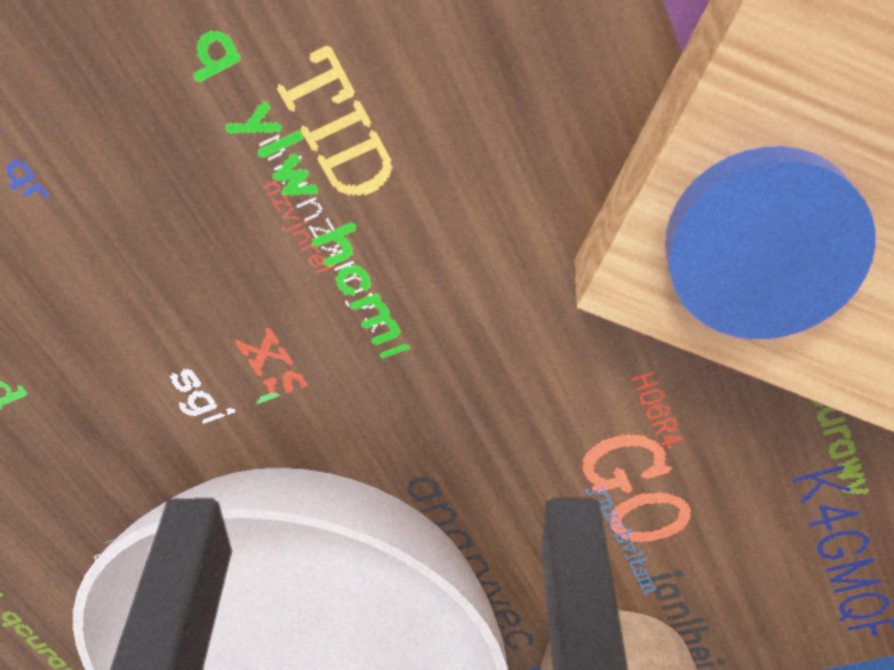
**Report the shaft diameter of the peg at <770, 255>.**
roughly 3 cm

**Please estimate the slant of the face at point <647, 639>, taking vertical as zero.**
roughly 8 deg

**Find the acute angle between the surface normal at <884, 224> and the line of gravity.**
roughly 0 deg

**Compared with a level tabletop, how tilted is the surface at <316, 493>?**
roughly 72 deg

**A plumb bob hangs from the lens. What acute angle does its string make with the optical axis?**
roughly 32 deg

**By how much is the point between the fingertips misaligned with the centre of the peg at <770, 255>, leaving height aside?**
roughly 6 cm

